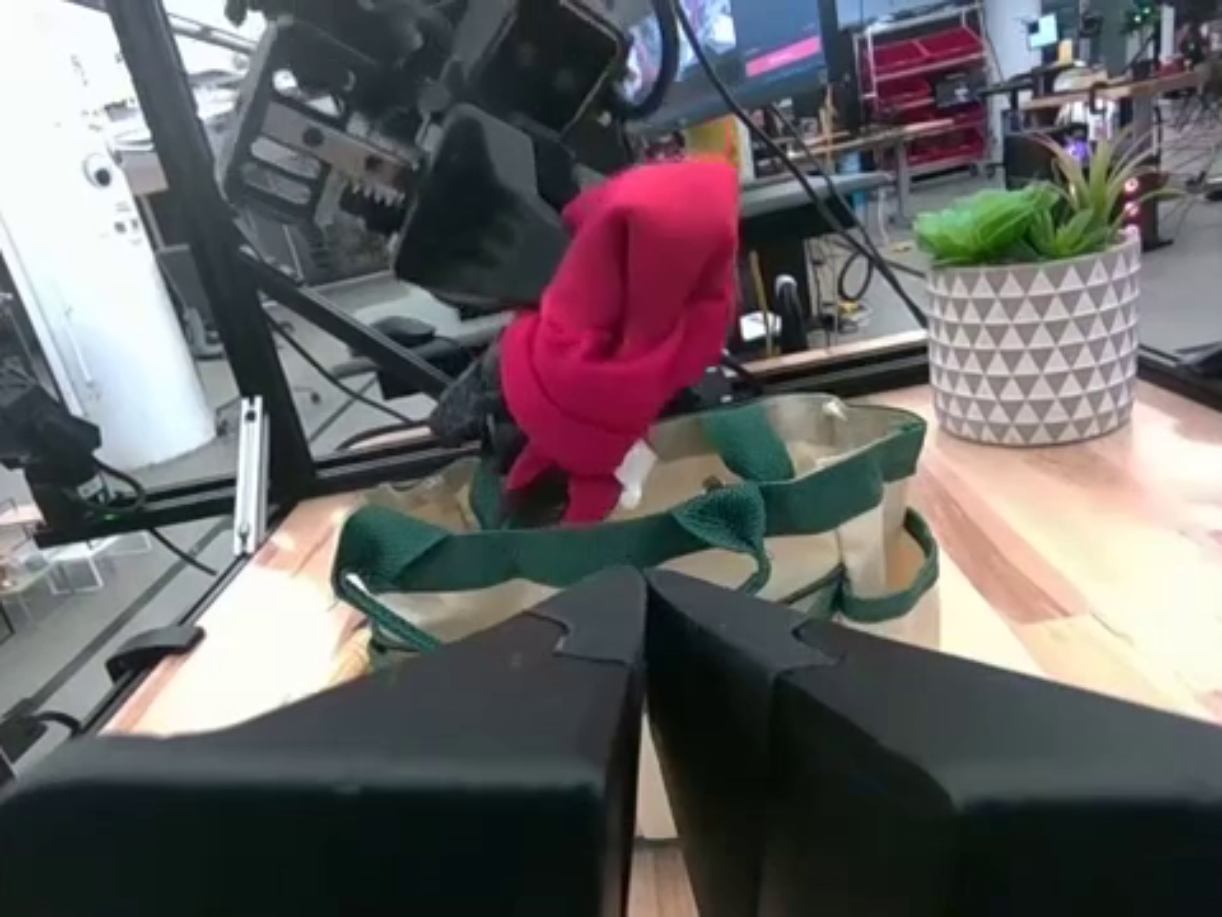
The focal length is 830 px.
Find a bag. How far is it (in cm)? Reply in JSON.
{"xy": [775, 513], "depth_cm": 23.5}
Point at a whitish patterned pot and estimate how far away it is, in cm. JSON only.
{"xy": [1034, 322], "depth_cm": 53.0}
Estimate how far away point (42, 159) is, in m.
3.632
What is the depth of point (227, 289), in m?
0.730
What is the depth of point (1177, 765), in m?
0.042
